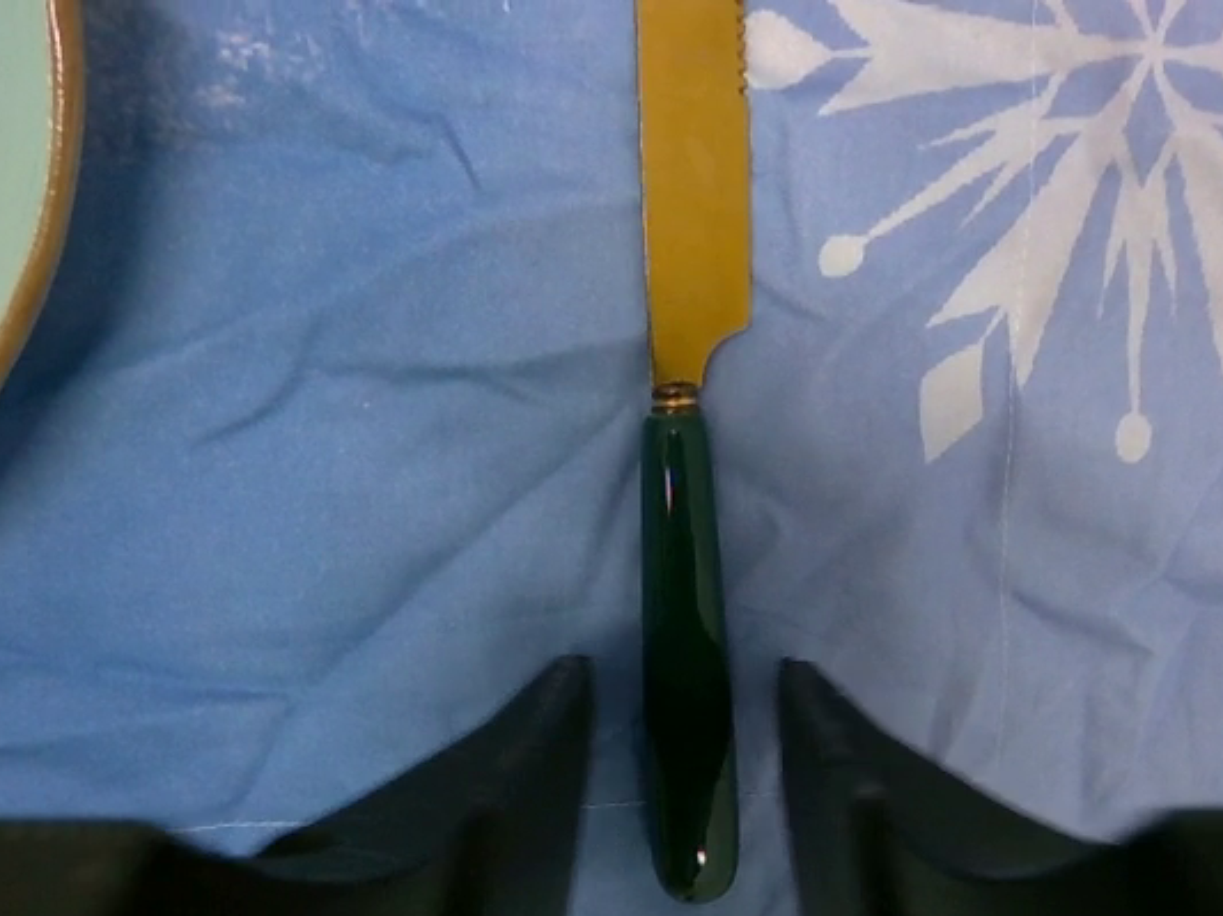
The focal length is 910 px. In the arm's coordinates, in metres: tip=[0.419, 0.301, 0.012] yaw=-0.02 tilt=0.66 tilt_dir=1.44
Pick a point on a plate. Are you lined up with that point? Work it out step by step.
Plate: at (17, 47)
Where the gripper would land if lowered vertically: (680, 674)
Error right in the image ≈ -0.088 m
Error up in the image ≈ 0.092 m
Image right, in the arm's axes = (cos(yaw), sin(yaw)) = (cos(-0.02), sin(-0.02)) = (1.000, -0.020)
Image up, in the arm's axes = (-sin(yaw), cos(yaw)) = (0.020, 1.000)
Move = error right × image right + error up × image up = -0.088 × (1.000, -0.020) + 0.092 × (0.020, 1.000) = (-0.086, 0.094) m
Goal = tip + move = (0.419, 0.301) + (-0.086, 0.094) = (0.333, 0.395) m
Distance to move = √((-0.086)² + 0.094²) = 0.127 m
Lined up (within 0.02 m)? 0.127 ≥ 0.02, so no
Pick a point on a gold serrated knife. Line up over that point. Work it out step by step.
Gold serrated knife: at (691, 40)
Where the gripper would land if lowered vertically: (680, 674)
Error right in the image ≈ 0.002 m
Error up in the image ≈ 0.095 m
Image right, in the arm's axes = (cos(yaw), sin(yaw)) = (cos(-0.02), sin(-0.02)) = (1.000, -0.020)
Image up, in the arm's axes = (-sin(yaw), cos(yaw)) = (0.020, 1.000)
Move = error right × image right + error up × image up = 0.002 × (1.000, -0.020) + 0.095 × (0.020, 1.000) = (0.004, 0.095) m
Goal = tip + move = (0.419, 0.301) + (0.004, 0.095) = (0.423, 0.396) m
Distance to move = √(0.004² + 0.095²) = 0.095 m
Already lined up (within 0.02 m)? 0.095 ≥ 0.02, so no
